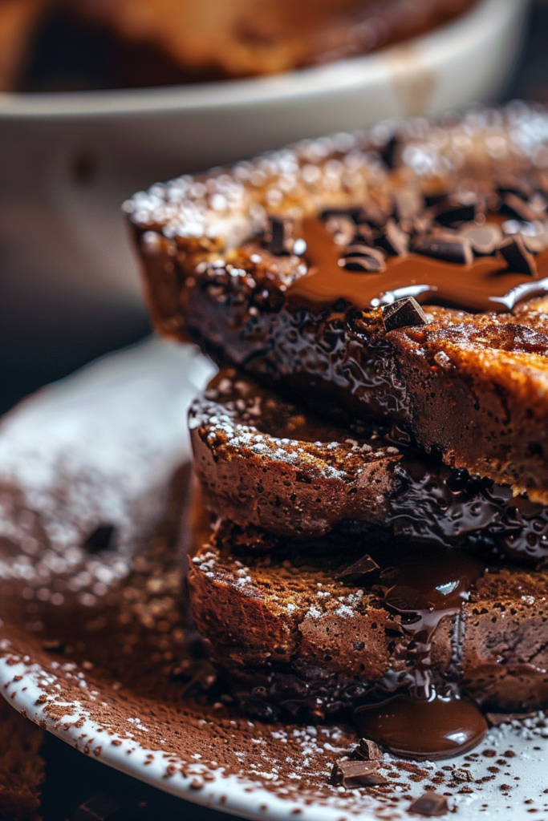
### What is the distance between the camera and the chocolate shaving at x=356, y=774 (cm)? Just the number.
20.1

### What's the depth of the dark chocolate chunk at x=445, y=248 in this frame (cm)? Just the number.
23.2

### Please, the length of the dark chocolate chunk at x=445, y=248 (cm)? Just the number.
1.0

### How far are the chocolate shaving at x=356, y=774 and the dark chocolate chunk at x=445, y=248 from each other (cm)? Just the number.
9.2

